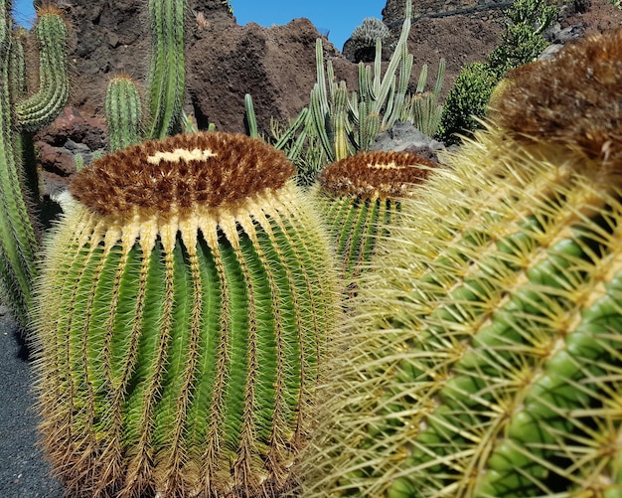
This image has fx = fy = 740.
<question>how far away is the green cactus body at 366,200 from the camera in this shot
In feet, please.</question>
<answer>6.9 ft, roughly.</answer>
<question>Depth check: which is nearer the camera, the surface at 195,381 or the cactus arm at 47,75?</question>
<answer>The nearer one is the surface at 195,381.</answer>
<question>How much farther away does the surface at 382,302 sit than the surface at 611,394? In feet, please.</question>
<answer>0.6 ft, approximately.</answer>
<question>What's the camera depth reading for the surface at 542,195? In feet, please.</question>
<answer>Roughly 4.1 ft.</answer>
